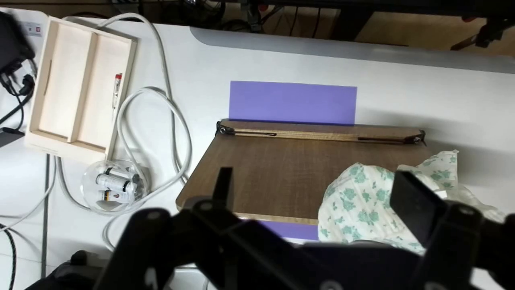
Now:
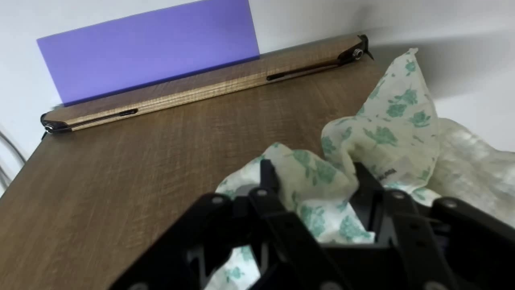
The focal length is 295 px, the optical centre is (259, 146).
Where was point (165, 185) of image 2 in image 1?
[299, 175]
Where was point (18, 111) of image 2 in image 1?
[201, 115]
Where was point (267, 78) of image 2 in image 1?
[358, 138]
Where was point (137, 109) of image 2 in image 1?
[276, 134]
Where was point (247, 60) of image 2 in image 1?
[345, 125]
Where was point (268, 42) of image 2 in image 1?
[361, 119]
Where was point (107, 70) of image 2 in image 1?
[261, 107]
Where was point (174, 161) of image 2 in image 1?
[302, 165]
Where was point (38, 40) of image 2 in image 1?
[231, 81]
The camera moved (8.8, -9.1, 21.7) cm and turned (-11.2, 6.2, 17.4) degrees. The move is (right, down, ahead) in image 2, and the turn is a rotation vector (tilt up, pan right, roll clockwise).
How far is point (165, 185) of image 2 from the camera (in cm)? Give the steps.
In image 1: (299, 175)
Lens distortion: small
With the camera's turn undone = (299, 175) rotated by (11.2, -6.2, -17.4) degrees = (265, 110)
Shift in x = 265 - 165 = 100 px
Pixels from centre = 265 - 259 = 6 px
Depth = (focal length × move right - pixels from centre × move ahead) / shift = (295 × 8.8 - 6 × 21.7) / 100 = (2596 - 130.2) / 100 = 2465.8 / 100 = 24.7 cm
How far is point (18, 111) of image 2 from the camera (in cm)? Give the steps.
In image 1: (201, 115)
Lens distortion: small
With the camera's turn undone = (201, 115) rotated by (11.2, -6.2, -17.4) degrees = (148, 79)
Shift in x = 148 - 18 = 130 px
Pixels from centre = 148 - 259 = -111 px
Depth = (focal length × move right - pixels from centre × move ahead) / shift = (295 × 8.8 - (-111) × 21.7) / 130 = (2596 - (-2408.7)) / 130 = 5004.7 / 130 = 38.5 cm
